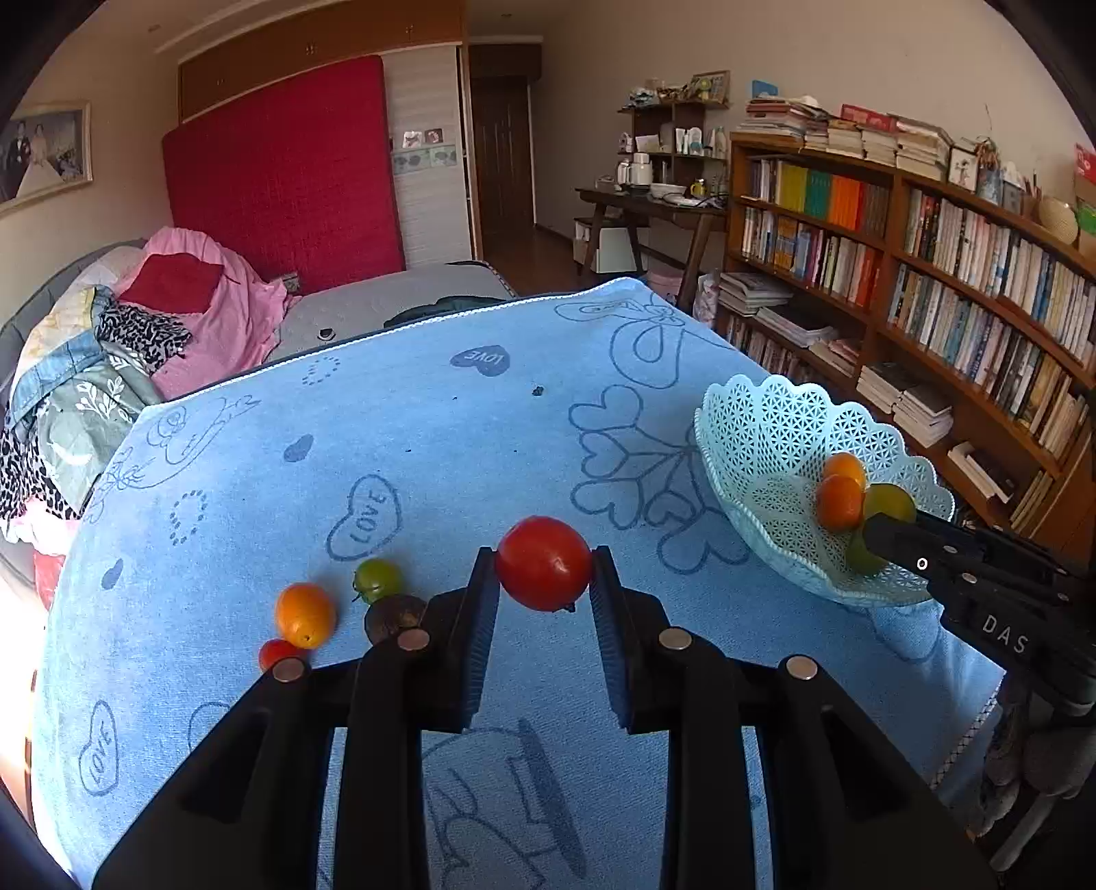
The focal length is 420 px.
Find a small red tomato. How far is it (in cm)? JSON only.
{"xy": [542, 563], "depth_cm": 10.7}
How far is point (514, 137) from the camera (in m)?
4.269
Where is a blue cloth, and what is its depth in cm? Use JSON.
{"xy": [412, 443], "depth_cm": 34.4}
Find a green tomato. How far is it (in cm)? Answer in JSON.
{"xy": [378, 579], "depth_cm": 21.9}
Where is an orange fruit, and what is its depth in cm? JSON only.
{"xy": [306, 610], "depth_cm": 19.6}
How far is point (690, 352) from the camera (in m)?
0.445
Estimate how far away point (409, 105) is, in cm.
222.7
